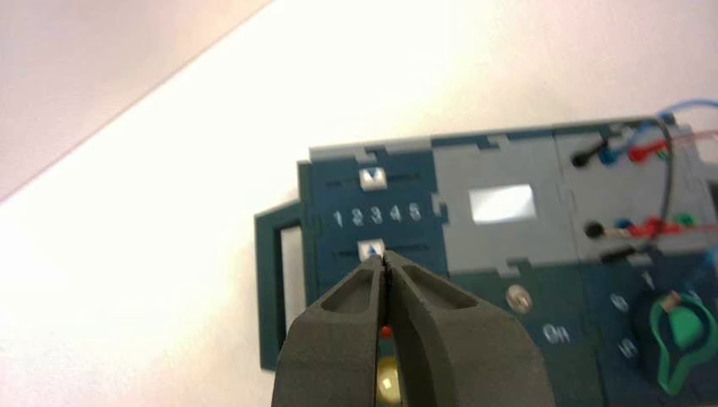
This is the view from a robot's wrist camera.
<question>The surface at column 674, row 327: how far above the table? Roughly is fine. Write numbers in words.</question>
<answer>eleven centimetres</answer>
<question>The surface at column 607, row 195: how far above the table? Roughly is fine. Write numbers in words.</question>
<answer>nine centimetres</answer>
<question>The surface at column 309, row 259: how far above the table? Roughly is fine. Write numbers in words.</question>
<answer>nine centimetres</answer>
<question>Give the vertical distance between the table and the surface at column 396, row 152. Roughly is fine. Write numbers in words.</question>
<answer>nine centimetres</answer>
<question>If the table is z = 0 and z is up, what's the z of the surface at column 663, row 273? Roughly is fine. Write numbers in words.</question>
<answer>nine centimetres</answer>
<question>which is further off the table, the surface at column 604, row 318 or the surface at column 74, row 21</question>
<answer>the surface at column 74, row 21</answer>
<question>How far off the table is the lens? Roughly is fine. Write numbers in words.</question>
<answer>thirty-seven centimetres</answer>
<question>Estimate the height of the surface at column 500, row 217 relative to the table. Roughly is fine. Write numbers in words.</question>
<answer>nine centimetres</answer>
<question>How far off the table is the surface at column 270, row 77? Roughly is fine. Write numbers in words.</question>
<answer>zero centimetres</answer>
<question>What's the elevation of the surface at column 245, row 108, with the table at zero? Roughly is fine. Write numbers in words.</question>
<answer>zero centimetres</answer>
